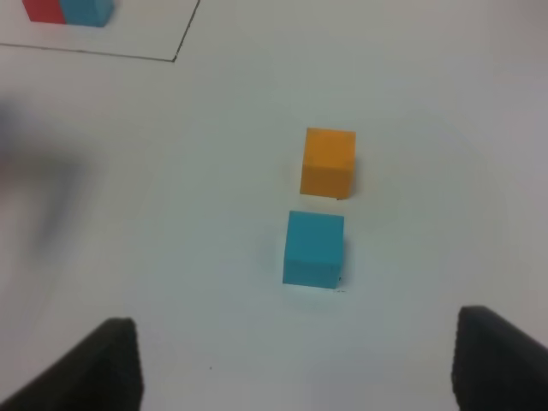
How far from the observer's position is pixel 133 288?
38.0 centimetres

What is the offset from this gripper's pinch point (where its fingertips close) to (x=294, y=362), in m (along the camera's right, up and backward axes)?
(0.010, -0.075, -0.231)

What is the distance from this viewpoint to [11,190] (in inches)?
16.90

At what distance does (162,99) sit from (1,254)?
205 millimetres

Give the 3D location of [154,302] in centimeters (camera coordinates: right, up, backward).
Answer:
(-8.7, -6.9, -37.3)

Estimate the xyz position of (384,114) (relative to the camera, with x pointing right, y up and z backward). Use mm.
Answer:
(107, 90, -512)

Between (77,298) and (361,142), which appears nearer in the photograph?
(77,298)

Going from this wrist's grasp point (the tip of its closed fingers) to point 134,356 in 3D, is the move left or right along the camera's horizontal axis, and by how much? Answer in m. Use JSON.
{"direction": "left", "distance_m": 0.034}

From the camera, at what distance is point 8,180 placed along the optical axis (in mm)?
435

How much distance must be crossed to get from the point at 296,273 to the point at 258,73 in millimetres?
252

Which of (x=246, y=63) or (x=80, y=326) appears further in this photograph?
(x=246, y=63)

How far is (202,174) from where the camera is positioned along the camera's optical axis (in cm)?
45.1

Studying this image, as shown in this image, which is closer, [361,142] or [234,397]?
[234,397]

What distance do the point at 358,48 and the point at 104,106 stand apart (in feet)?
0.909

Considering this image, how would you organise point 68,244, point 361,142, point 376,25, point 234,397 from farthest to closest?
point 376,25
point 361,142
point 68,244
point 234,397

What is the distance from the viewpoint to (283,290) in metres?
0.385

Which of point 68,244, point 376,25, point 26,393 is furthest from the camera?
point 376,25

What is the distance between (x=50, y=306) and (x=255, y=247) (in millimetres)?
151

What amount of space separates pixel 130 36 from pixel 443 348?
17.42 inches

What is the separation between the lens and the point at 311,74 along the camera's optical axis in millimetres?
545

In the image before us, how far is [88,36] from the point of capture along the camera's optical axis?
56.3 centimetres

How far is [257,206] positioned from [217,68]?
0.614 ft

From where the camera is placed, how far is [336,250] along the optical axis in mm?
365

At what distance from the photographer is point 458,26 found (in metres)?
0.614

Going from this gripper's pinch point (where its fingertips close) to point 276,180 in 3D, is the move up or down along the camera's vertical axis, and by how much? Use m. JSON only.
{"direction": "up", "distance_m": 0.052}

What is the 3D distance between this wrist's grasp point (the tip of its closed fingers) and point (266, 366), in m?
0.241

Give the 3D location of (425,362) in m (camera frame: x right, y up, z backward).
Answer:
(0.102, -0.106, -0.356)
